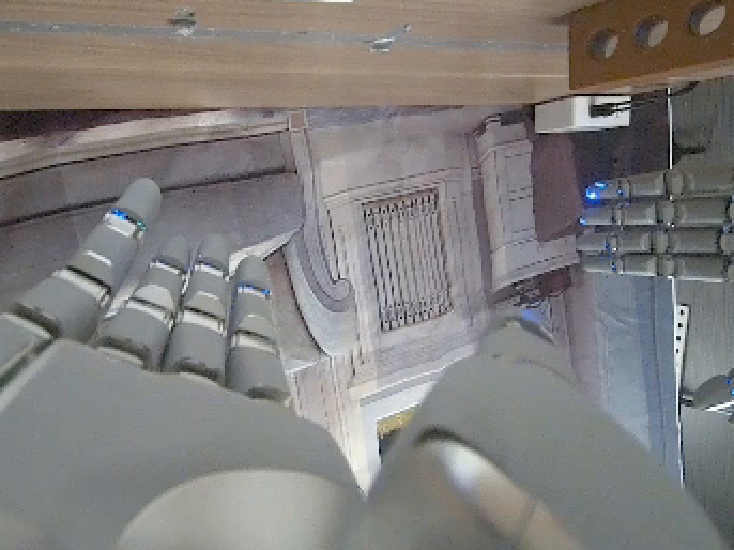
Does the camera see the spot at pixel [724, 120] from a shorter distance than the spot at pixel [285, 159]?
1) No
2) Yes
1
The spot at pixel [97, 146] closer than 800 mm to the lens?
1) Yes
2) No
1
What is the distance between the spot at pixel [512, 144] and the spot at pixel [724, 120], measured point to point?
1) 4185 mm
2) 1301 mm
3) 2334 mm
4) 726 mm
2
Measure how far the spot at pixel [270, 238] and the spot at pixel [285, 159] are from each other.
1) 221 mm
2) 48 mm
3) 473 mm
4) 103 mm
4
